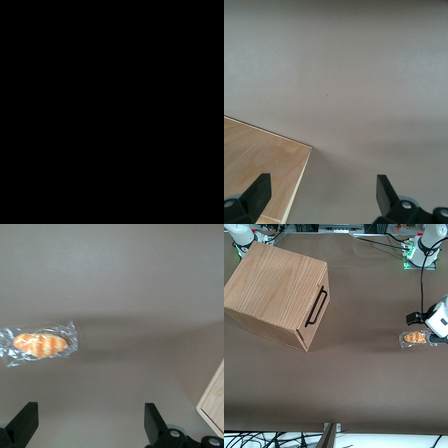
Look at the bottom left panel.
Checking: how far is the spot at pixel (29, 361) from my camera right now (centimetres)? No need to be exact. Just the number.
48

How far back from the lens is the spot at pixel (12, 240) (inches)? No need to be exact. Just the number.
16

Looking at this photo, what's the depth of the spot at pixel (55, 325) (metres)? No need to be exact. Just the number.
0.47

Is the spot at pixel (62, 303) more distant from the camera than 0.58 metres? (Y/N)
N

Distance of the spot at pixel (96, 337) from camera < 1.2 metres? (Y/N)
Y

